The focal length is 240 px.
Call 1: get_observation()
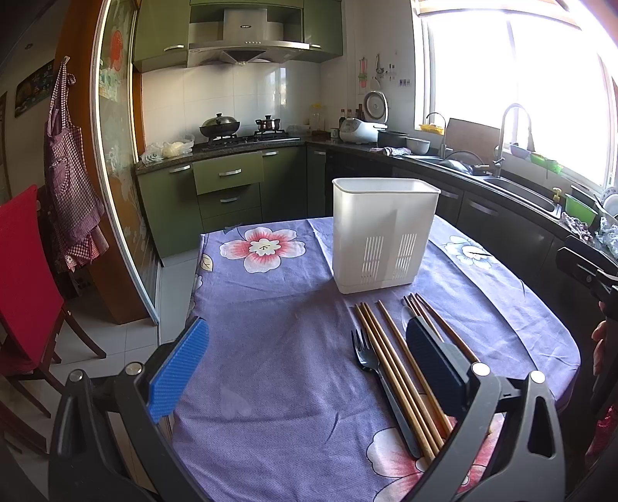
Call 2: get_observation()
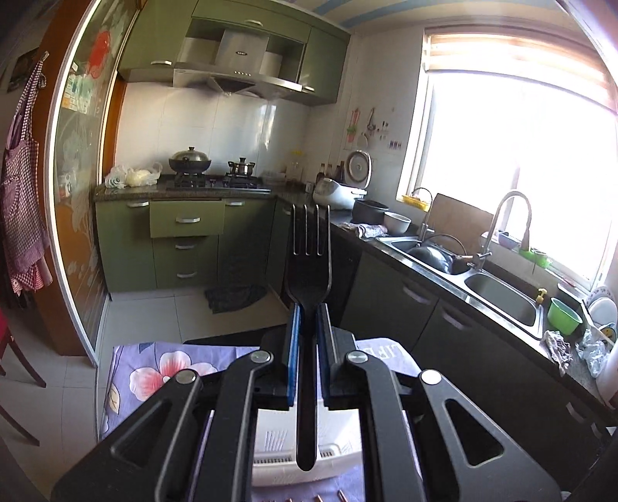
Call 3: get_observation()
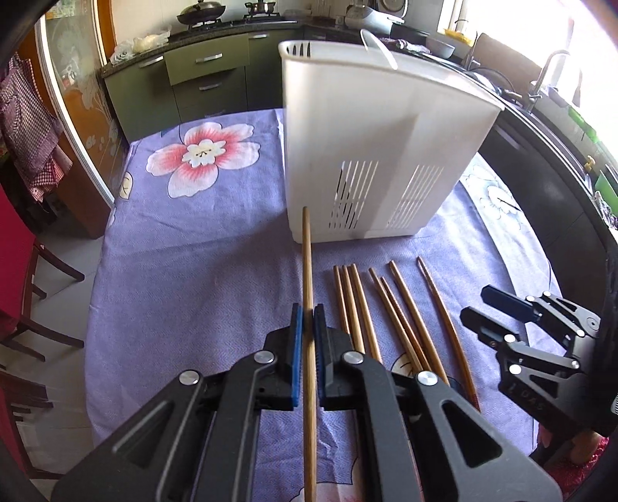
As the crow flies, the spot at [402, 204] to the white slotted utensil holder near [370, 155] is 6.4 centimeters.
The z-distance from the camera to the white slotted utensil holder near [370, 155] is 13.0 centimeters.
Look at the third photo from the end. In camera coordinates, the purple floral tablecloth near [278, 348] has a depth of 26.9 centimeters.
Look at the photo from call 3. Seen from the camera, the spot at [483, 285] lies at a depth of 20.5 centimeters.
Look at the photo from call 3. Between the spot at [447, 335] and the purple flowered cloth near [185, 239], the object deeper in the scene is the purple flowered cloth near [185, 239].
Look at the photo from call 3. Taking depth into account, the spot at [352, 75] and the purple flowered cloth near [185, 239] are 20.1 centimeters apart.
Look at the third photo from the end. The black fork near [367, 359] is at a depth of 24.7 centimeters.
